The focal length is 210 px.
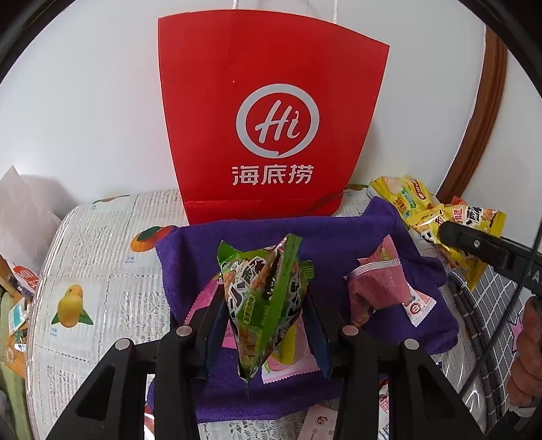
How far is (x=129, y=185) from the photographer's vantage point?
12.84 inches

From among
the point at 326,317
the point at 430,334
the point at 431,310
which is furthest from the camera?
the point at 431,310

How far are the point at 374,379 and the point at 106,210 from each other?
1.380 ft

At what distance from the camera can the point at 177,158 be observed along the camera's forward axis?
20.9cm

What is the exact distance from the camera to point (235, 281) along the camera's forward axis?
9.3 centimetres

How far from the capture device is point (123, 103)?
0.225 metres

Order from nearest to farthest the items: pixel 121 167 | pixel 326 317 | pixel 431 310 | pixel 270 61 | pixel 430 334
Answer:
1. pixel 326 317
2. pixel 270 61
3. pixel 430 334
4. pixel 431 310
5. pixel 121 167

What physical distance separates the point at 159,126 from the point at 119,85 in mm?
101

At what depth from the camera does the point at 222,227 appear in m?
0.253

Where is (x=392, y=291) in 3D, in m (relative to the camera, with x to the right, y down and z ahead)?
(0.115, 0.066, 0.168)

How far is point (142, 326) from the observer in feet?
0.595

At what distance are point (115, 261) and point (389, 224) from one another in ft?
1.352

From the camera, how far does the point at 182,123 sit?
180 millimetres

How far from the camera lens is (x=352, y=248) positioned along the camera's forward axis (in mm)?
287

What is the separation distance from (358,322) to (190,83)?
298mm

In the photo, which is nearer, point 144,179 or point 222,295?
point 222,295

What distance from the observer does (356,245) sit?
0.290 m

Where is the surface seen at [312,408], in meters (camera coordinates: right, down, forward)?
(0.039, 0.171, 0.133)

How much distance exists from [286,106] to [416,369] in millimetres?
216

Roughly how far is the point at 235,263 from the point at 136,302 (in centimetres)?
18.8

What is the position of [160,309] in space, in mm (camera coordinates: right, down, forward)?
(-125, 99, 201)

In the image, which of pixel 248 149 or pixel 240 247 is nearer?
pixel 248 149

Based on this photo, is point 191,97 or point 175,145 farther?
point 175,145
